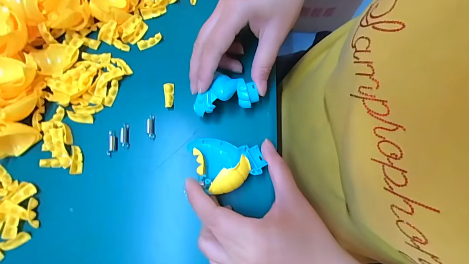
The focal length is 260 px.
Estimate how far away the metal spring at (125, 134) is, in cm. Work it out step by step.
Edge pixels: (124, 124), (124, 147)
Actual size ≈ 2.5 cm
Size in pixels = 147 - 124 = 23 px
Distance from the camera = focal length × actual size / size in pixels = 260 × 2.5 / 23 = 28.3 cm
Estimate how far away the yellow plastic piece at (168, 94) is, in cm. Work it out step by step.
Edge pixels: (168, 82), (168, 108)
Actual size ≈ 2.9 cm
Size in pixels = 108 - 82 = 26 px
Distance from the camera = focal length × actual size / size in pixels = 260 × 2.9 / 26 = 29.0 cm
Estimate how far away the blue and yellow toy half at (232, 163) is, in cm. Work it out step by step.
Edge pixels: (198, 165), (266, 165)
Actual size ≈ 6.7 cm
Size in pixels = 266 - 198 = 68 px
Distance from the camera = focal length × actual size / size in pixels = 260 × 6.7 / 68 = 25.6 cm
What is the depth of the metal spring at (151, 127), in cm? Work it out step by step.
Edge pixels: (151, 114), (152, 139)
Actual size ≈ 2.7 cm
Size in pixels = √((152 - 151)² + (139 - 114)²) = 25 px
Distance from the camera = focal length × actual size / size in pixels = 260 × 2.7 / 25 = 28.1 cm
